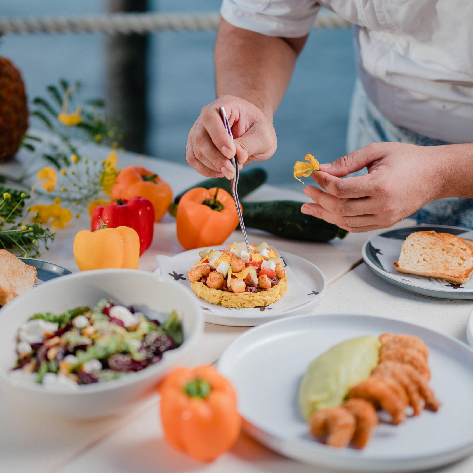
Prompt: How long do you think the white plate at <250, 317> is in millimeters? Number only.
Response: 198

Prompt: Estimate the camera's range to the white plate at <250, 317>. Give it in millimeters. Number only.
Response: 815

